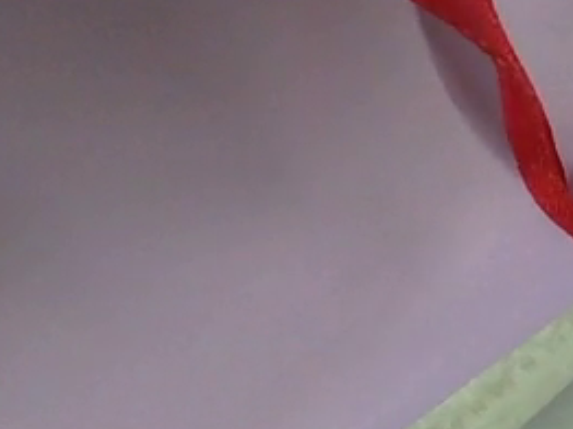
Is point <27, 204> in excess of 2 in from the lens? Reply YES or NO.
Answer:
YES.
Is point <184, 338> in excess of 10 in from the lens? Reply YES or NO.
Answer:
NO.
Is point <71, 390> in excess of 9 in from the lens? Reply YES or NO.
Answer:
NO.
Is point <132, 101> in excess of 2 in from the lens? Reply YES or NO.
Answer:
YES.
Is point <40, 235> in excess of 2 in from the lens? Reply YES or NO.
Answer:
YES.
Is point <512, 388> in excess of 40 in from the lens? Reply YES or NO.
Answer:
NO.
